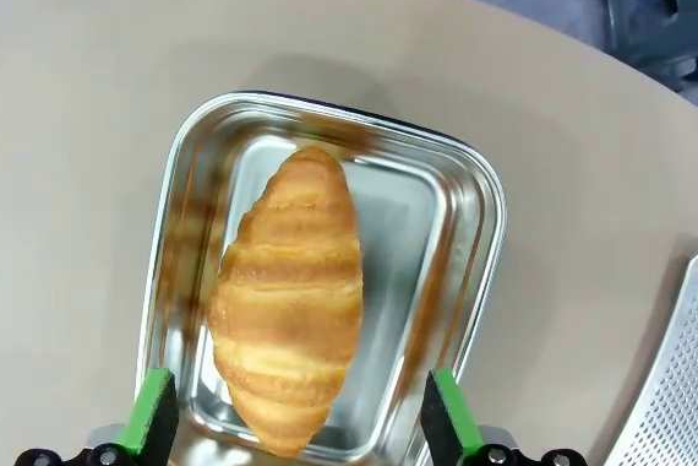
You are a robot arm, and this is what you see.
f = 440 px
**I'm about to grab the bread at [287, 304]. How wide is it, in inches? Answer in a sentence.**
The breadth of the bread at [287, 304] is about 2.5 inches.

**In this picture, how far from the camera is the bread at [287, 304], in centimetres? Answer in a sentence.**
The z-distance from the camera to the bread at [287, 304] is 17.3 centimetres.

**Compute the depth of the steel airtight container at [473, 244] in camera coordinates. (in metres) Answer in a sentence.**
The steel airtight container at [473, 244] is at a depth of 0.167 metres.

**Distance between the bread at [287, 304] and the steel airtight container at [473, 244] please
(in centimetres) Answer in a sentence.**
The estimated distance from the steel airtight container at [473, 244] to the bread at [287, 304] is 7.7 centimetres.

